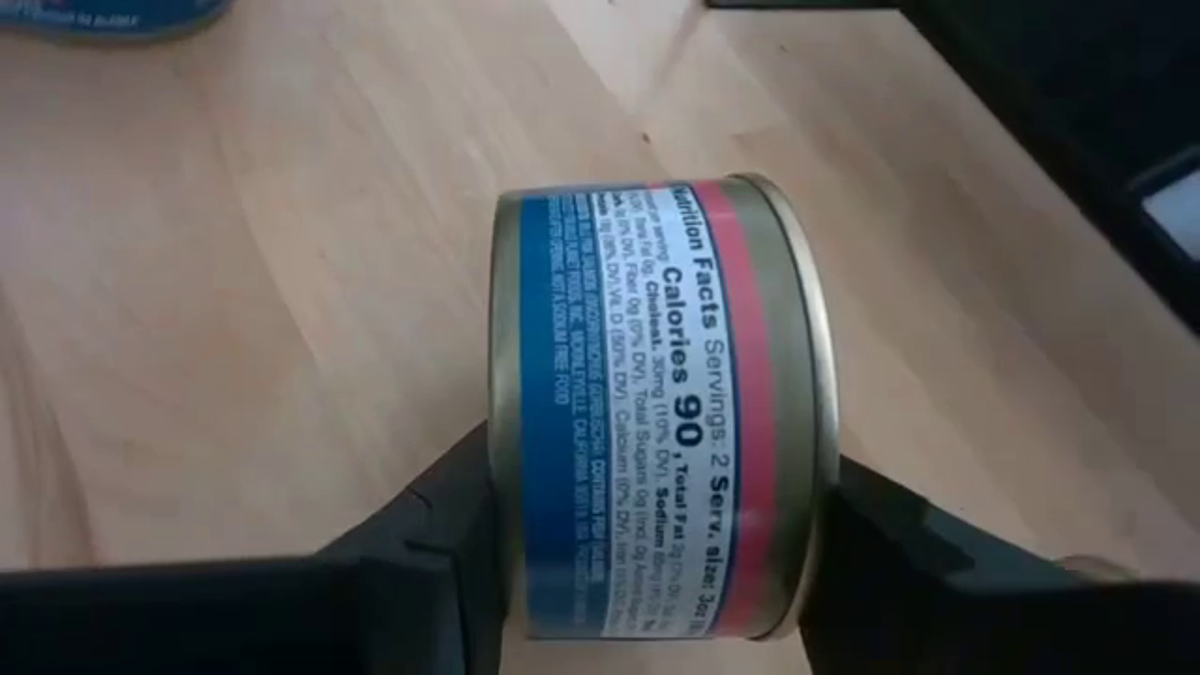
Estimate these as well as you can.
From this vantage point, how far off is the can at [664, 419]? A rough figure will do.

Approx. 3 in.

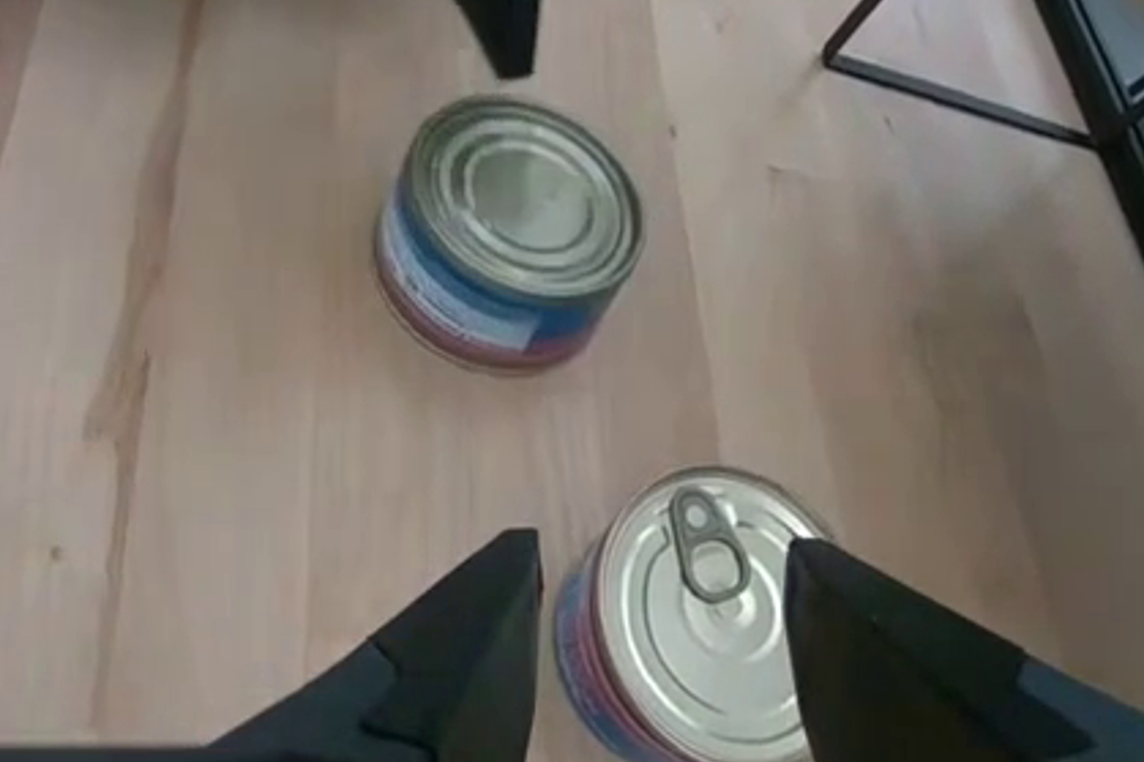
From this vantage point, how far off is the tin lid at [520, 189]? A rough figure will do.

Approx. 11 in.

